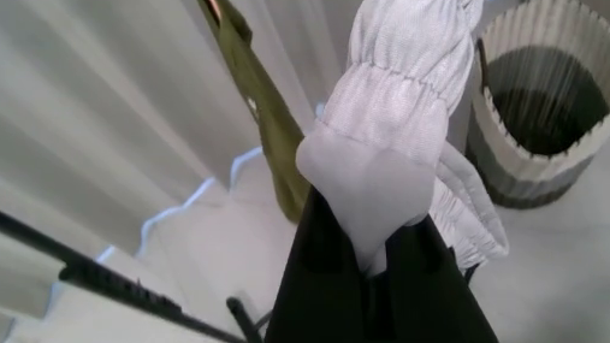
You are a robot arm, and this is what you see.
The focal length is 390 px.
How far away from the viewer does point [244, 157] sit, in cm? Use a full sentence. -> Point [244, 157] is at a depth of 162.9 cm.
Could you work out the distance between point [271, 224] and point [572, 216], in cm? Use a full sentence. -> Between point [271, 224] and point [572, 216], the distance is 97.5 cm.
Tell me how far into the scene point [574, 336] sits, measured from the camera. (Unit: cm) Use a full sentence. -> The distance between the lens and point [574, 336] is 98.0 cm.
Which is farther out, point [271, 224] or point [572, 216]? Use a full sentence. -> Of point [271, 224] and point [572, 216], the one sitting further away is point [271, 224].
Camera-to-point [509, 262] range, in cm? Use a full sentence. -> As far as I can tell, point [509, 262] is 111.8 cm from the camera.
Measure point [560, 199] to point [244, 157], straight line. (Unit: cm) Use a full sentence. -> Going straight from point [560, 199] to point [244, 157] covers 114.6 cm.
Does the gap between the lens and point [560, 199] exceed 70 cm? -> Yes.
